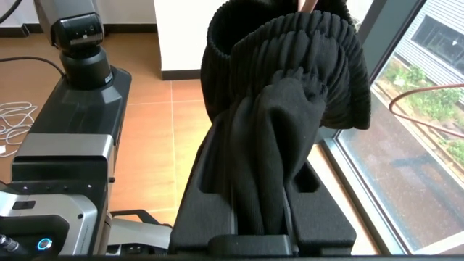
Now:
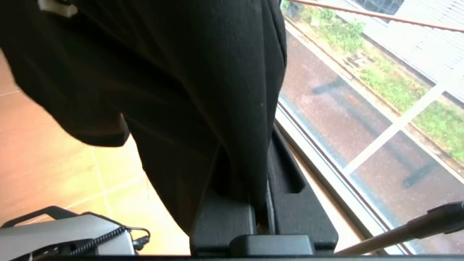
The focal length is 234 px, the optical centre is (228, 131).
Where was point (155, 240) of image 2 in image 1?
out of view
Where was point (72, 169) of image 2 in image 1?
[158, 179]
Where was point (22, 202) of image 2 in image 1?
[117, 196]
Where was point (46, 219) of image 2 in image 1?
[136, 218]
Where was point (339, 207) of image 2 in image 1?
out of view
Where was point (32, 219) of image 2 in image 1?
[127, 215]
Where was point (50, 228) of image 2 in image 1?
[138, 228]
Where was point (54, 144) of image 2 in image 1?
[148, 154]
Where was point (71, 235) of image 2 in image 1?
[155, 240]
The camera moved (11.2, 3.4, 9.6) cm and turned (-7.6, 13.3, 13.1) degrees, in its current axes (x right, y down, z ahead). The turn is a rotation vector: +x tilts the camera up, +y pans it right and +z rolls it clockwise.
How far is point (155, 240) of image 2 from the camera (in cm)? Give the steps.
Match in image 1: out of view, so can't triangulate
Depth by eye ~ 92.1 cm
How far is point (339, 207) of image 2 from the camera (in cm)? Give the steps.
Match in image 1: out of view, so can't triangulate
Depth by eye ~ 109.1 cm
